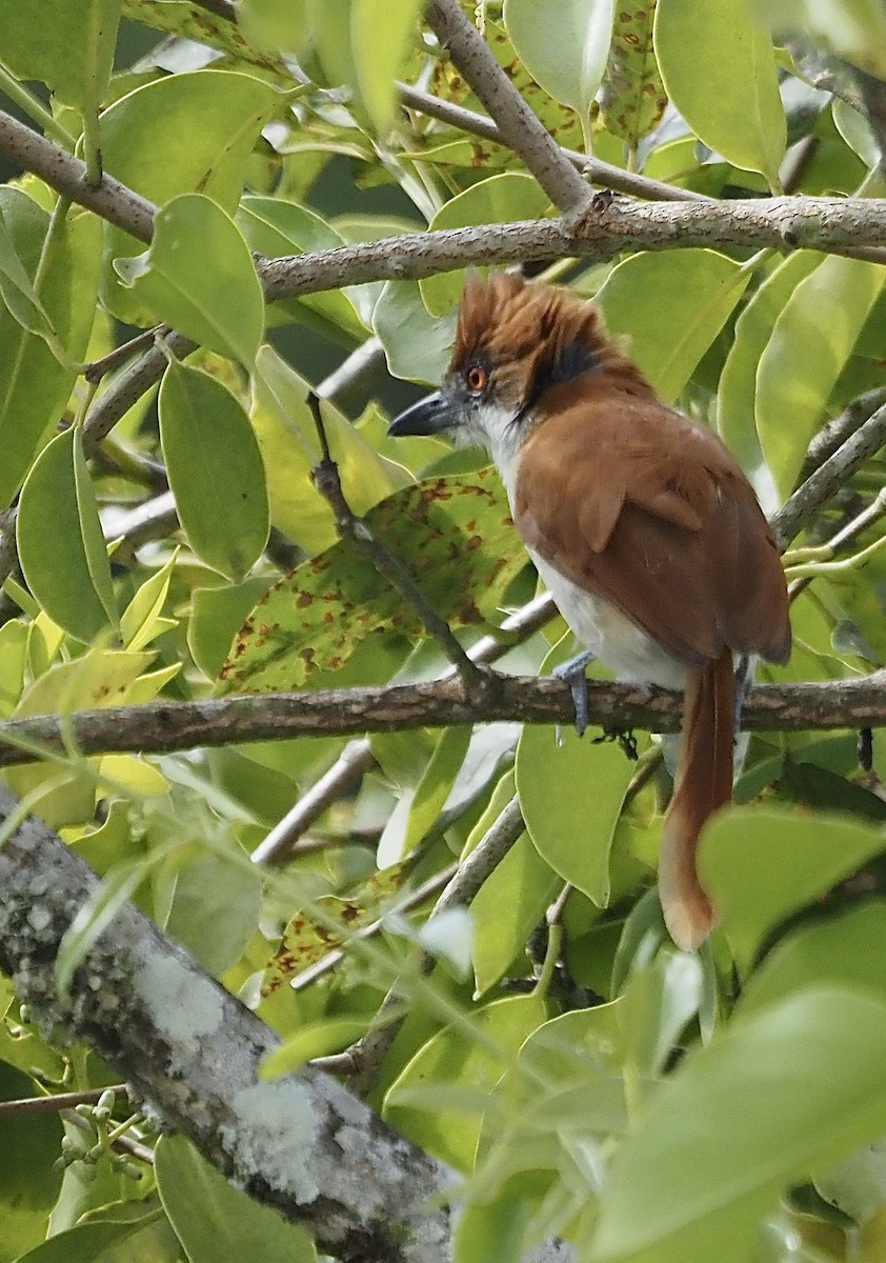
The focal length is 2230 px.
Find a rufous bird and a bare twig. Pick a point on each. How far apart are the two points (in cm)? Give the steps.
Rufous bird: at (622, 530), depth ≈ 61.7 cm
Bare twig: at (575, 157), depth ≈ 58.4 cm
Offset in the image plane ≈ 9.8 cm
Depth offset = 61.7 − 58.4 = 3.3 cm
Straight-line distance = √(offset in the image plane² + depth offset²) = √(9.8² + 3.3²) = 10.3 cm
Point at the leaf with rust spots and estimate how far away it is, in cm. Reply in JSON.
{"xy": [364, 601], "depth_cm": 58.2}
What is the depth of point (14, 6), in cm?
51.0
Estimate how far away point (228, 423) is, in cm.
55.7
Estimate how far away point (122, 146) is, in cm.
54.3
